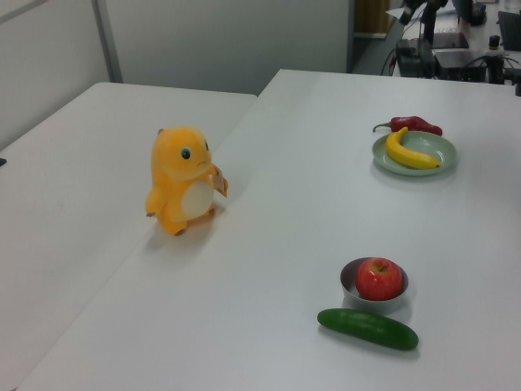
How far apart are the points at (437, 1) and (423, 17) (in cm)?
5.2
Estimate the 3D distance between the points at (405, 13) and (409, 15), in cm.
0.9
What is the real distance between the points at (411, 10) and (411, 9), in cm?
0.2
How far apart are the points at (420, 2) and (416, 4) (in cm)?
0.8
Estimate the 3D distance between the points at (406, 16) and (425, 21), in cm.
10.1
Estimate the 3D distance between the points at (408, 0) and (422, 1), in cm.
3.3
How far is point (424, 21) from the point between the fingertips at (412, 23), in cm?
4.4
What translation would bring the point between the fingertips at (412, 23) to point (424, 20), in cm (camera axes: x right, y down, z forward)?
3.3, -1.5, 2.6
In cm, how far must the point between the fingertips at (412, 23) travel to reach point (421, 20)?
4.5
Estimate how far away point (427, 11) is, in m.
1.293
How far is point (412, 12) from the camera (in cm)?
122.2
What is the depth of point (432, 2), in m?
1.284
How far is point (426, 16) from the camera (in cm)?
129.7
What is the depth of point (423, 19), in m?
1.305
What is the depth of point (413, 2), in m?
1.190
